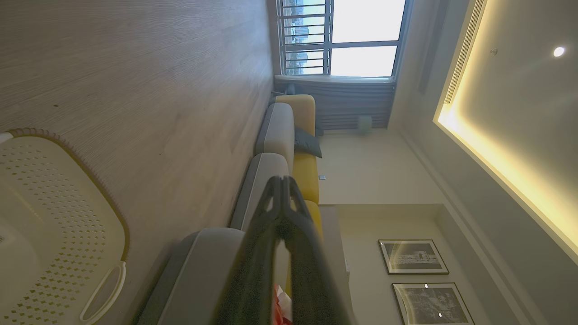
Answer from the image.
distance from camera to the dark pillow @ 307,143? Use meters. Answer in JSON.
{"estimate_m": 3.115}
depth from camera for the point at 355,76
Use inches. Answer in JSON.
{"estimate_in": 169.1}
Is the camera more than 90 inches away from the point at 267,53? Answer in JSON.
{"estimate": true}
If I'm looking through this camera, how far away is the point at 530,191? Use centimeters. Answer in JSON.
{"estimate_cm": 215.0}
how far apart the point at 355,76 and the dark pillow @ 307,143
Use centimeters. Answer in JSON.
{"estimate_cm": 209.1}
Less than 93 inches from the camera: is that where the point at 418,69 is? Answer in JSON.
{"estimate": false}
